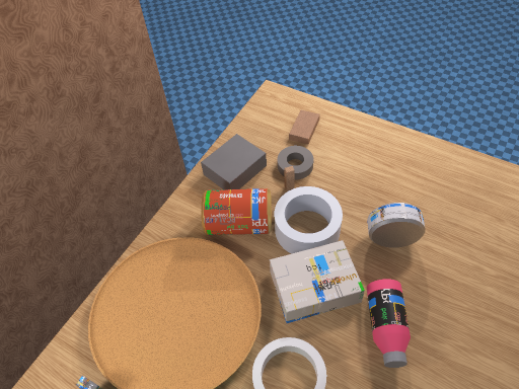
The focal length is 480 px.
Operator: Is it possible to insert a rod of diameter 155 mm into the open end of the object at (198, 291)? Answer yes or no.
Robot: Yes
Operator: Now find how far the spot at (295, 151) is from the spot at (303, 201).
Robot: 121 mm
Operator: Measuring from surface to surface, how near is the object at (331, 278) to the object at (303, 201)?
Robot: 5 mm
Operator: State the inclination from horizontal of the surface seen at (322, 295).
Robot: 1 deg
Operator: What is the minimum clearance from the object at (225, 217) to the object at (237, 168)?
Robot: 22 mm
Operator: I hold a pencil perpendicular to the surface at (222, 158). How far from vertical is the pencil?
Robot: 0 deg
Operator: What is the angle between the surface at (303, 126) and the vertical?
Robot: 90 deg
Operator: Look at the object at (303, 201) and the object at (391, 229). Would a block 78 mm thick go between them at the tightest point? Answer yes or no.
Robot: No
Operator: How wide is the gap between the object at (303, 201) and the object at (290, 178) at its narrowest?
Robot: 33 mm
